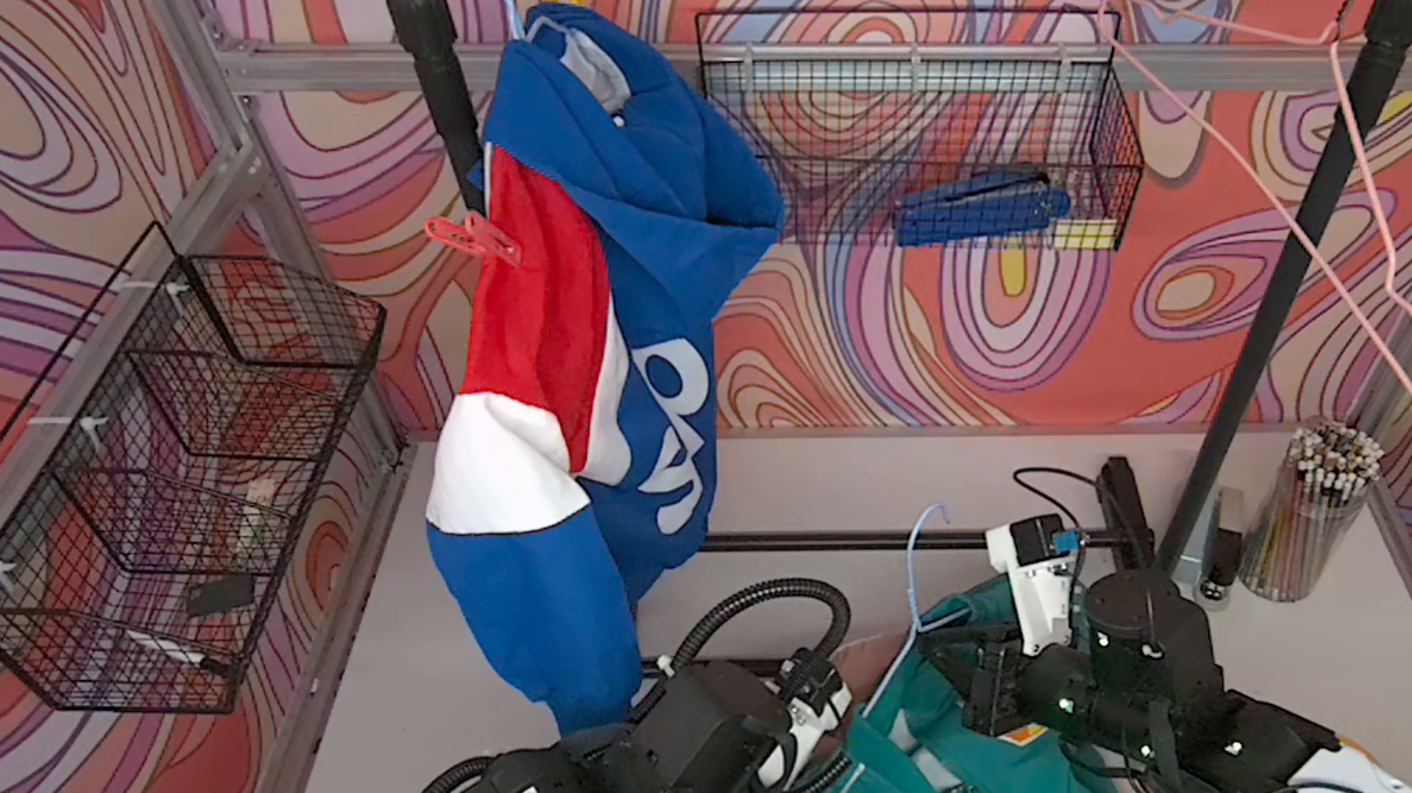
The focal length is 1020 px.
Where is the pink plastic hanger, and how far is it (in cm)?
(1263, 90), 96.7 cm
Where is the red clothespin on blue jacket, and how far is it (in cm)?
(482, 239), 53.9 cm
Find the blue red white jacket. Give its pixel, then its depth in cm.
(556, 492), 57.4 cm
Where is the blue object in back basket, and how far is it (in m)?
(1039, 203), 0.881 m
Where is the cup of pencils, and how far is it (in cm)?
(1331, 468), 94.5 cm
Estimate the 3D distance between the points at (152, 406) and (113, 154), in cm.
20.3
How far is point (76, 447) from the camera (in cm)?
71.0
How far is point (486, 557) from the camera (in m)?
0.580
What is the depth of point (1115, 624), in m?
0.593
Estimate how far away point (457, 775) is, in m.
0.501
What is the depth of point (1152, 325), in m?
1.166
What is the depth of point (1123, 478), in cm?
115.2
